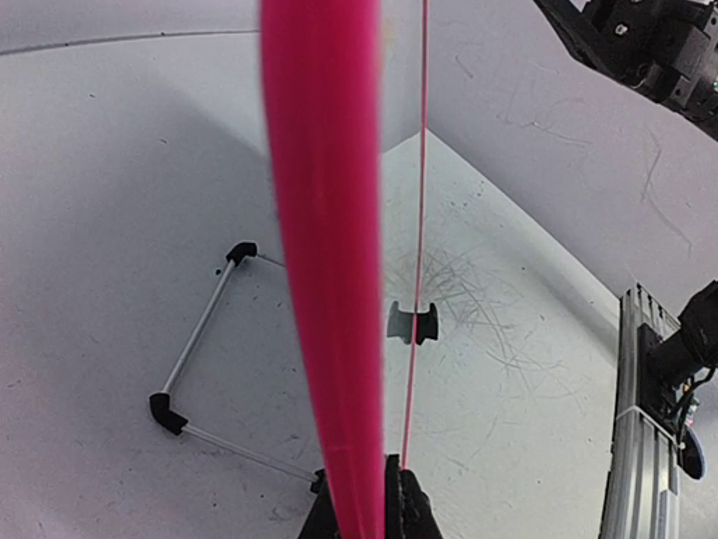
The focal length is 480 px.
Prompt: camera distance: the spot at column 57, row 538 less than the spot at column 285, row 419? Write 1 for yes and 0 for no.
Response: 1

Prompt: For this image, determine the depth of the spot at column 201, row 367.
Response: approximately 27.6 centimeters

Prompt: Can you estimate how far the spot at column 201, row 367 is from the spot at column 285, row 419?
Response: approximately 6.0 centimeters

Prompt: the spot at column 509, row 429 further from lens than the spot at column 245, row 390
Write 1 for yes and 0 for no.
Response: 1

